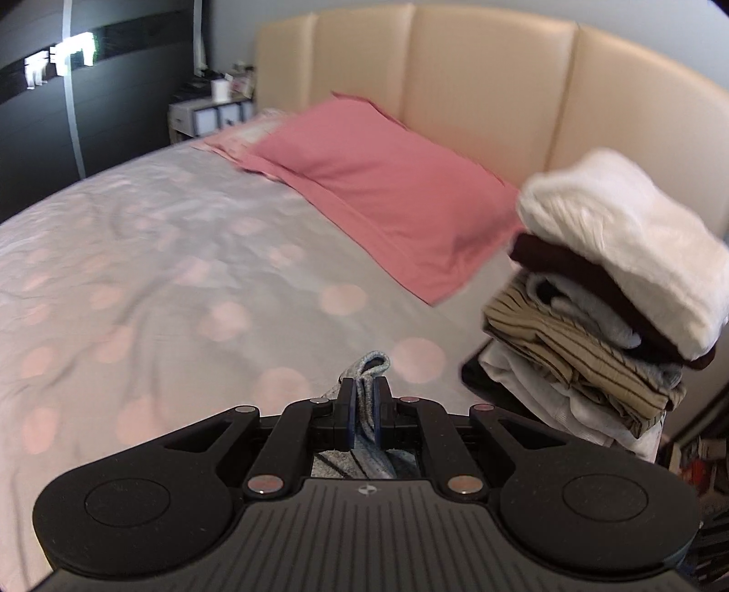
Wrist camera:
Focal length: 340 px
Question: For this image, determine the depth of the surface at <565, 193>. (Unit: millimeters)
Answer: 217 millimeters

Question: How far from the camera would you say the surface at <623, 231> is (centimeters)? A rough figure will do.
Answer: 18 centimeters

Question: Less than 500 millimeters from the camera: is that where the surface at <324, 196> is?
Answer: No

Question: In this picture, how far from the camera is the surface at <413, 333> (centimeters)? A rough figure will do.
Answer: 46 centimeters

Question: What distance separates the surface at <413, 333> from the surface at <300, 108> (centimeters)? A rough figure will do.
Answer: 115 centimeters

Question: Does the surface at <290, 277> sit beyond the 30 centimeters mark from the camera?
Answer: Yes

